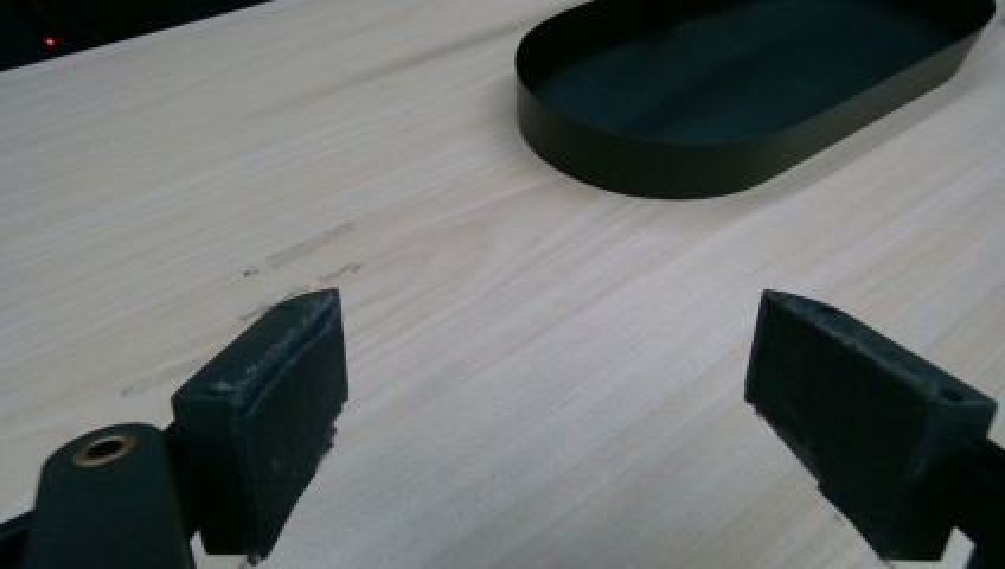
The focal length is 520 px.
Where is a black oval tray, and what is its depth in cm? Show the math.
Position in the image: (686, 96)
Opposite edges: (517, 99), (909, 99)
Size in pixels = 909 - 517 = 392 px
Physical size ≈ 20.9 cm
Distance from the camera = focal length · physical size / size in pixels = 520 · 20.9 / 392 = 27.7 cm
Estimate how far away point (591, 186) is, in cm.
25.1
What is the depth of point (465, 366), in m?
0.19
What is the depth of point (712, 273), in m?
0.21
